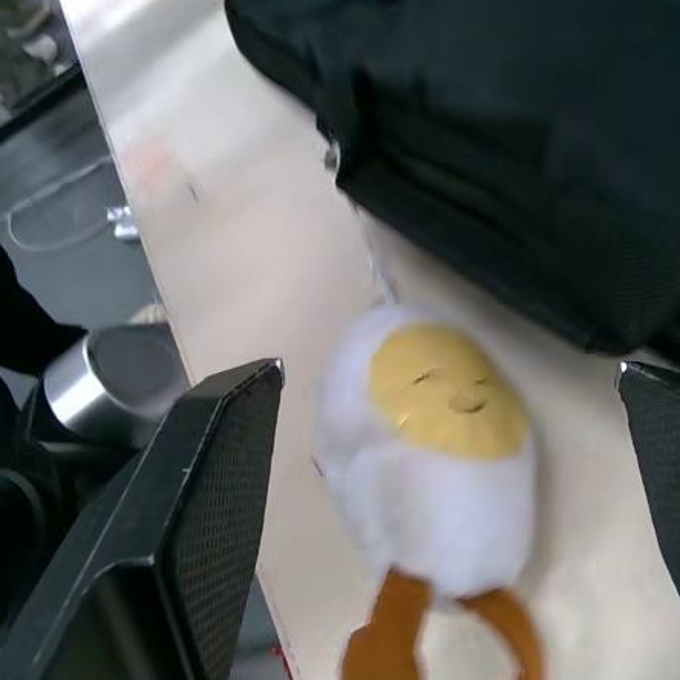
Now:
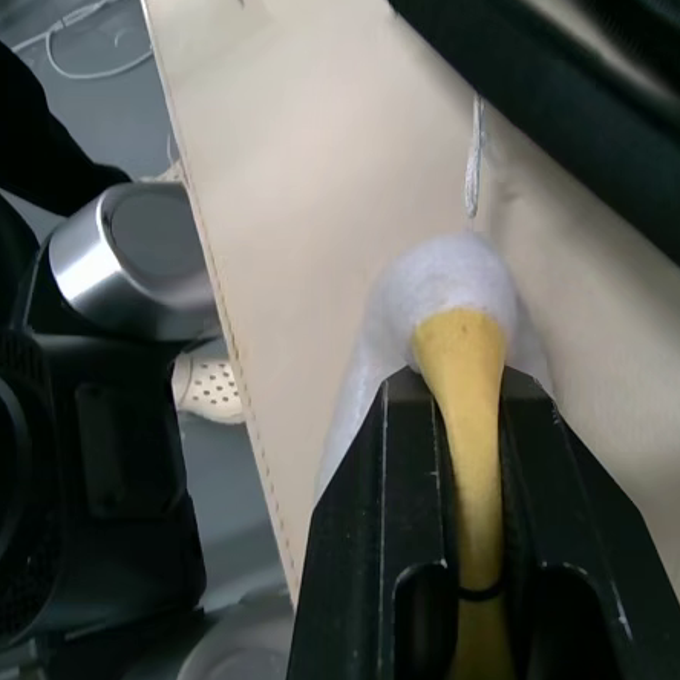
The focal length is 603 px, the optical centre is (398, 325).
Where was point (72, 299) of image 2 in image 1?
[65, 420]
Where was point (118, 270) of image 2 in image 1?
[103, 392]
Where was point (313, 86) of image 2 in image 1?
[241, 242]
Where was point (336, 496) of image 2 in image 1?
on the gripper
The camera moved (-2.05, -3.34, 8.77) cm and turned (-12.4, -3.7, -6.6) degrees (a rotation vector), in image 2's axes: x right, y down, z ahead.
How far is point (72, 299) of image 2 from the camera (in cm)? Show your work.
In image 1: (65, 420)
Lens distortion: small
Corrected for the turn = (65, 420) rotated by (12.4, 3.7, 6.6) degrees = (114, 253)
Parallax in y = 253 - 299 = -46 px
Pixels from centre = 253 - 325 = -72 px
Depth = (focal length * move down - pixels from centre * move ahead) / parallax = (603 * (-3.34) - (-72) * 8.77) / (-46) = (-2014.02 - (-631.44)) / (-46) = -1382.58 / (-46) = 30.1 cm
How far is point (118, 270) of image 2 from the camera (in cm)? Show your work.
In image 1: (103, 392)
Lens distortion: small
Corrected for the turn = (103, 392) rotated by (12.4, 3.7, 6.6) degrees = (150, 230)
Parallax in y = 230 - 270 = -40 px
Pixels from centre = 230 - 325 = -95 px
Depth = (focal length * move down - pixels from centre * move ahead) / parallax = (603 * (-3.34) - (-95) * 8.77) / (-40) = (-2014.02 - (-833.15)) / (-40) = -1180.87 / (-40) = 29.5 cm
